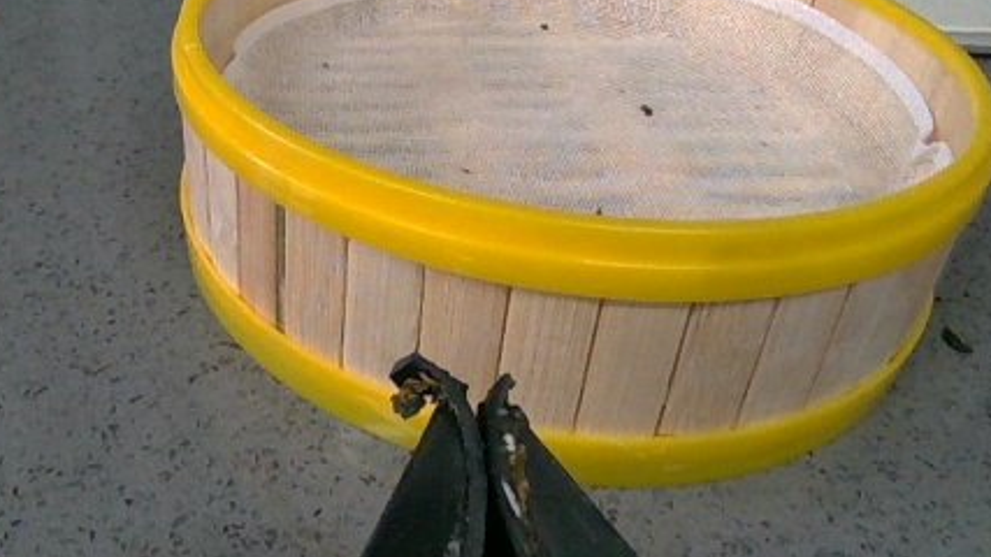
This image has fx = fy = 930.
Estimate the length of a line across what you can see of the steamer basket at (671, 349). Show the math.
Physical span ≈ 17.6 cm
Opposite edges: (182, 107), (937, 272)
Span in pixels = sqrt((937 - 182)^2 + (272 - 107)^2) = 773 px
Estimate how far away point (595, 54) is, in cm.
33.4
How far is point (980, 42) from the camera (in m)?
0.428
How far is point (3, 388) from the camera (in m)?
0.221
